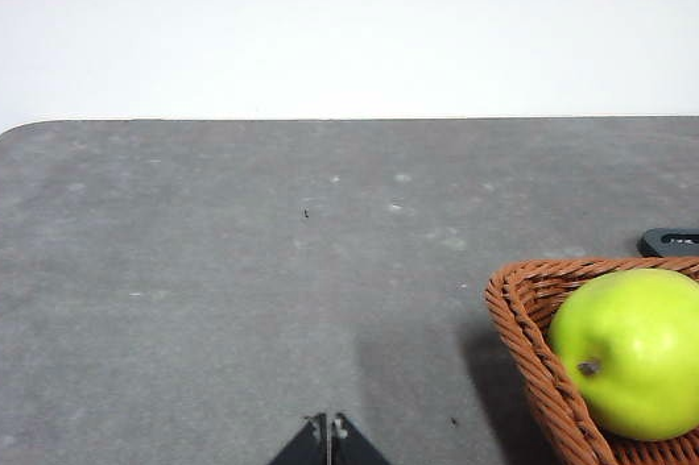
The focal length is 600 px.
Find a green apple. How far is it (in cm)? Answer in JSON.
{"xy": [642, 339], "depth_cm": 23.2}
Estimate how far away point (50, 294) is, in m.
0.396
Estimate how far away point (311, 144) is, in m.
0.660
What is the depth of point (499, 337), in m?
0.358
